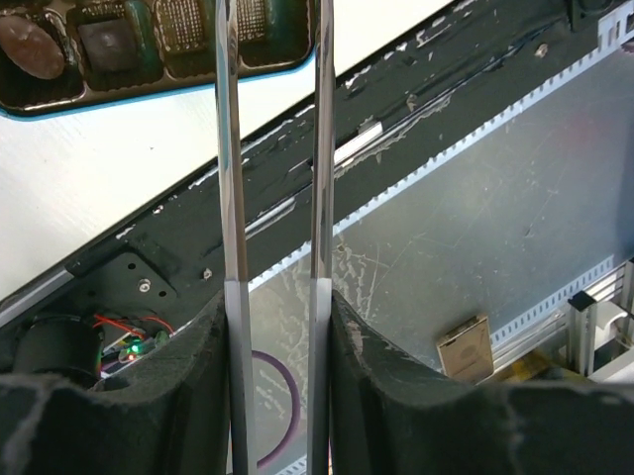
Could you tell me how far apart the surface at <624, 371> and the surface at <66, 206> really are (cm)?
96.7

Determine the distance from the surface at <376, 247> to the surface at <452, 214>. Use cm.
9.0

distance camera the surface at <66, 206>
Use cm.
29.6

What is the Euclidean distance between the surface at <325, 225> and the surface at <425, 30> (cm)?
28.3

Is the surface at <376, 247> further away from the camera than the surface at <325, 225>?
Yes

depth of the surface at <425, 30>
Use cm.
33.7

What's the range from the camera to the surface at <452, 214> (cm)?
46.4

